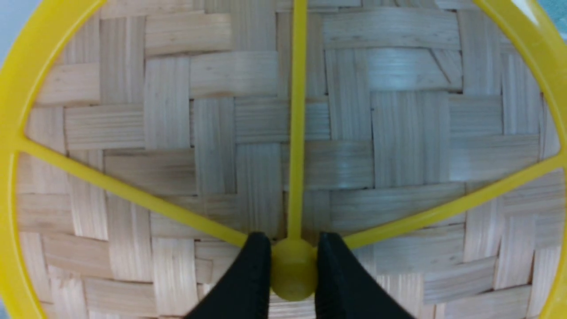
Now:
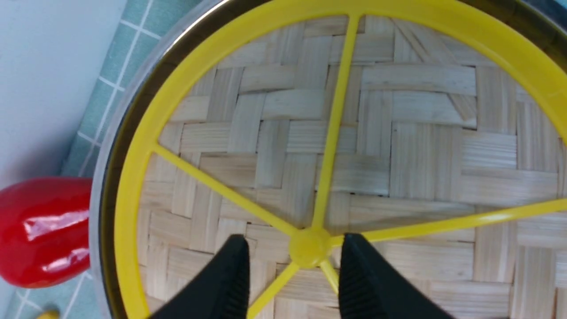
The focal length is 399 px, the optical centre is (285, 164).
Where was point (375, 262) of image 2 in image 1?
on the gripper
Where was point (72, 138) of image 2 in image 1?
hidden
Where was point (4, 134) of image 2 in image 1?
out of view
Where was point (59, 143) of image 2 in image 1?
hidden
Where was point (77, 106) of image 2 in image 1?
hidden
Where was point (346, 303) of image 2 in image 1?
on the gripper
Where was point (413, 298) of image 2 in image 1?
on the gripper
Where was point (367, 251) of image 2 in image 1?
on the gripper
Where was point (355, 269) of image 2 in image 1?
on the gripper
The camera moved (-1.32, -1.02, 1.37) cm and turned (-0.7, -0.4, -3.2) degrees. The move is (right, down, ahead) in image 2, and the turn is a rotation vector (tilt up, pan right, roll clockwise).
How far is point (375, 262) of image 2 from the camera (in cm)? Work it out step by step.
Same point in image 1: it moves with the camera, so can't triangulate
Estimated depth ≈ 9.6 cm
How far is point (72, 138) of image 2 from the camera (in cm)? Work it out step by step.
Same point in image 1: hidden, so can't triangulate
Estimated depth ≈ 31.5 cm
